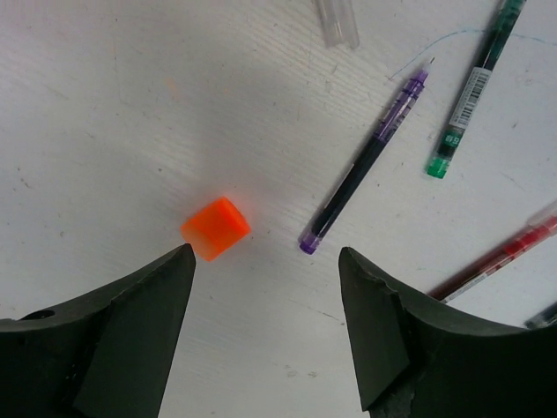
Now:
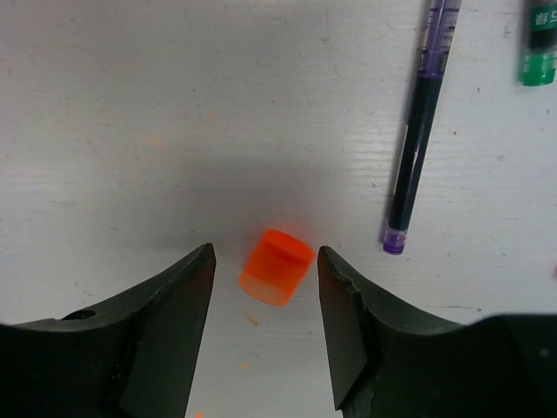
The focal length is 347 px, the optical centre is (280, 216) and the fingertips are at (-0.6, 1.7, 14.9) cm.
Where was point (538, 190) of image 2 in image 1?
[410, 247]
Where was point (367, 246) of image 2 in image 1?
[289, 240]
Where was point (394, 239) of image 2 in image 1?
[311, 241]
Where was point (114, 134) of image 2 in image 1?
[140, 62]
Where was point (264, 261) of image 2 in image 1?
[211, 220]
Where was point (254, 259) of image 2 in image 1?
[202, 215]
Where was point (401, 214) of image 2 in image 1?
[323, 225]
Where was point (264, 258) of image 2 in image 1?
[212, 217]
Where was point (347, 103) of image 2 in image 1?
[322, 131]
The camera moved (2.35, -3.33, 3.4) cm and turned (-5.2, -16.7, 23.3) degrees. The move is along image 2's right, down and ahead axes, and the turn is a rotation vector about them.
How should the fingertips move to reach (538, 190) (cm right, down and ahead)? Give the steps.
Match in image 1: (410, 247)
Lens distortion: small
Corrected for the turn = (410, 247) rotated by (5.2, 16.7, -23.3) degrees = (537, 132)
Disparity in y = 132 - 190 = -58 px
Pixels from centre = 132 - 216 = -84 px
Depth = (focal length * move down - pixels from centre * move ahead) / disparity = (347 * (-3.33) - (-84) * 3.4) / (-58) = (-1155.51 - (-285.6)) / (-58) = -869.91 / (-58) = 15.0 cm
Right of the camera ≈ 11.3 cm
Down from the camera ≈ -1.1 cm
From the fingertips = (right, down, depth) - fingertips = (11.3, -1.1, 15.0) - (-0.6, 1.7, 14.9) = (11.9, -2.8, 0.1) cm
If I closed now, would that point be between the fingertips? no
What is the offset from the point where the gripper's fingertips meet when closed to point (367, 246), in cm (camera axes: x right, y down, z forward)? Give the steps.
Match in image 1: (289, 240)
Lens distortion: small
Corrected for the turn = (289, 240) rotated by (5.2, 16.7, -23.3) degrees = (394, 183)
Disparity in y = 183 - 246 = -63 px
Pixels from centre = 183 - 216 = -33 px
Depth = (focal length * move down - pixels from centre * move ahead) / disparity = (347 * (-3.33) - (-33) * 3.4) / (-63) = (-1155.51 - (-112.2)) / (-63) = -1043.31 / (-63) = 16.6 cm
Right of the camera = (x - centre x) * depth / focal length = (367 - 280) * 16.6 / 347 = 4.2 cm
Down from the camera = (y - centre y) * depth / focal length = (246 - 216) * 16.6 / 347 = 1.4 cm
From the fingertips = (right, down, depth) - fingertips = (4.2, 1.4, 16.6) - (-0.6, 1.7, 14.9) = (4.8, -0.3, 1.7) cm
If I closed now, would that point be between the fingertips? maybe
